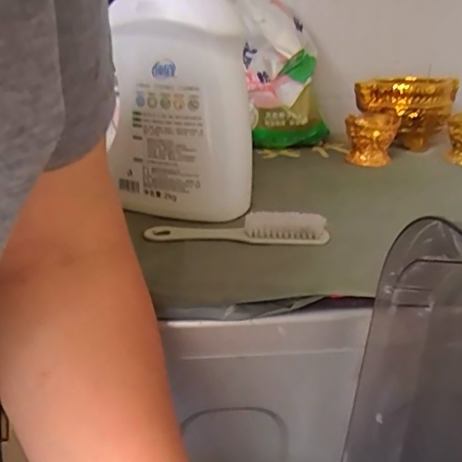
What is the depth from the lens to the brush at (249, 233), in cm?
43.8
